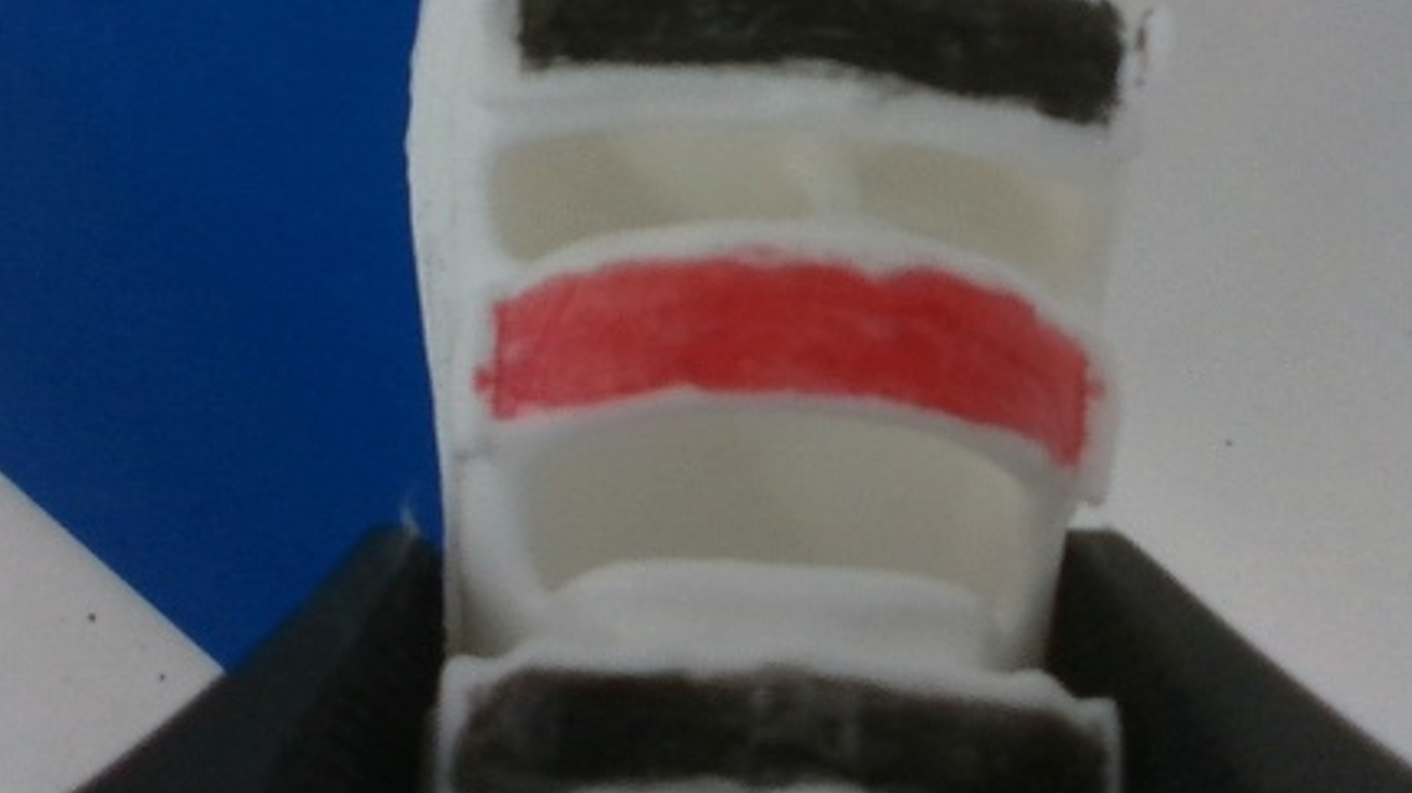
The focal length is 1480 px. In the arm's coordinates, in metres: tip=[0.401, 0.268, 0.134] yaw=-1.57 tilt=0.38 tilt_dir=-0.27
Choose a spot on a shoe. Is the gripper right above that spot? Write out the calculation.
Shoe: pixel (784, 145)
Where the gripper would land: (725, 649)
Gap right in the image ≈ -0.001 m
Gap up in the image ≈ 0.038 m
Image right, in the arm's axes = (cos(yaw), sin(yaw)) = (cos(-1.57), sin(-1.57)) = (0.001, -1.000)
Image up, in the arm's axes = (-sin(yaw), cos(yaw)) = (1.000, 0.001)
Move = gap right × image right + gap up × image up = -0.001 × (0.001, -1.000) + 0.038 × (1.000, 0.001) = (0.038, 0.001) m
Goal = tip + move = (0.401, 0.268) + (0.038, 0.001) = (0.439, 0.269) m
Distance to move = √(0.038² + 0.001²) = 0.038 m
Lined up (within 0.02 m)? 0.038 ≥ 0.02, so no
